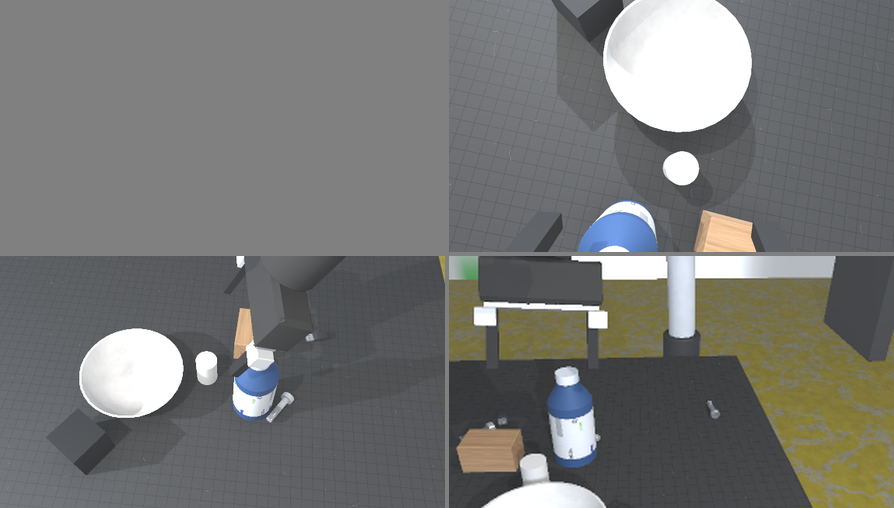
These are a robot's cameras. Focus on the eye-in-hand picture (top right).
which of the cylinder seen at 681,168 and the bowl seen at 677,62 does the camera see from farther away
the bowl
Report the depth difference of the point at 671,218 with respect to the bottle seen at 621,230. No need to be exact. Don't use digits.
four inches
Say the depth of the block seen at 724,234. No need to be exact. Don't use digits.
eleven inches
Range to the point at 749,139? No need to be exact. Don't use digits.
thirteen inches
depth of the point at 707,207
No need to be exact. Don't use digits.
twelve inches
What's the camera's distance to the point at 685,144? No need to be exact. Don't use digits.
thirteen inches
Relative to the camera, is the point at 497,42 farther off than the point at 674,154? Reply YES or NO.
YES
